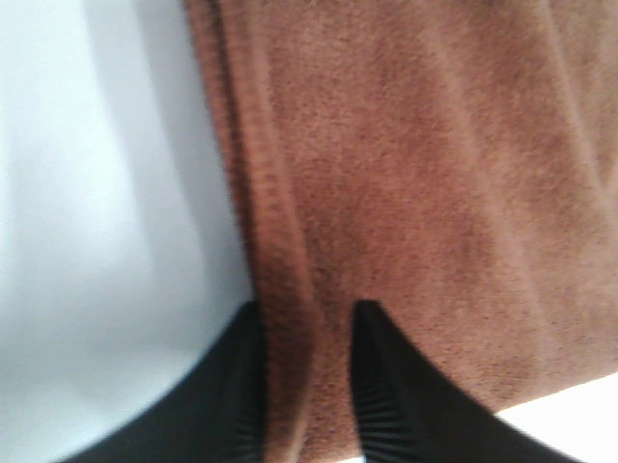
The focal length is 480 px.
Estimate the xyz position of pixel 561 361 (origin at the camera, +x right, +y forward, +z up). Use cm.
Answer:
(9.1, 17.2, -5.4)

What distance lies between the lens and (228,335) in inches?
3.84

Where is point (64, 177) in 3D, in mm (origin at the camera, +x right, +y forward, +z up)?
(-50, 99, 7)

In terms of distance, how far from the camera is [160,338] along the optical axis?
0.372 feet

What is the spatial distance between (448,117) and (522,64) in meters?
0.034

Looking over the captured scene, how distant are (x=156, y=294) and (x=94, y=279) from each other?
0.55 inches

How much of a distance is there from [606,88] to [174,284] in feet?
0.532

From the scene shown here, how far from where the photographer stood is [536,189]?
0.159m

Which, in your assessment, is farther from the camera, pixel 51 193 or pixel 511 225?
pixel 511 225

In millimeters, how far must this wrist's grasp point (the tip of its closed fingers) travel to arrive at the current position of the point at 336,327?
9

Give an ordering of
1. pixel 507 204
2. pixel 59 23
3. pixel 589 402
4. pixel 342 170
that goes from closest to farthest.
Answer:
pixel 59 23, pixel 342 170, pixel 507 204, pixel 589 402

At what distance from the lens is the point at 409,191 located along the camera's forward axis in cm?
13.3

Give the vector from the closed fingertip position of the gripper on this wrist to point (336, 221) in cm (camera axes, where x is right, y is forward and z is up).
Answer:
(0.8, 0.2, 2.9)

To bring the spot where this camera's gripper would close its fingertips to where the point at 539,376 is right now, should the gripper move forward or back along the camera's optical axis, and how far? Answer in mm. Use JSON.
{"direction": "forward", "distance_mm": 45}

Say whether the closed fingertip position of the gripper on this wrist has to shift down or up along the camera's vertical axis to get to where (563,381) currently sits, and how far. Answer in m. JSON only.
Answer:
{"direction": "down", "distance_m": 0.030}

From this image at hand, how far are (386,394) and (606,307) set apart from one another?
0.483 ft

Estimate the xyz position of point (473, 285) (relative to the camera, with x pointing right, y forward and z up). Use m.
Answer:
(0.051, 0.147, -0.023)

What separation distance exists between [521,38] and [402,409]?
121 mm

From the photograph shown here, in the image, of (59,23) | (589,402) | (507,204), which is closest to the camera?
(59,23)

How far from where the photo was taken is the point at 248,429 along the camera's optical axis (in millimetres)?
88

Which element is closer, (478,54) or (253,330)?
(253,330)

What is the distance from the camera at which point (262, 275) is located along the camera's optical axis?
4.32 inches

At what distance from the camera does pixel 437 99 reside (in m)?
0.133

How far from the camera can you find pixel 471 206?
0.143 meters

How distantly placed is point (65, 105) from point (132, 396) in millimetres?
67

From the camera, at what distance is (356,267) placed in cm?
12.7

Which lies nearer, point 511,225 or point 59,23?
point 59,23
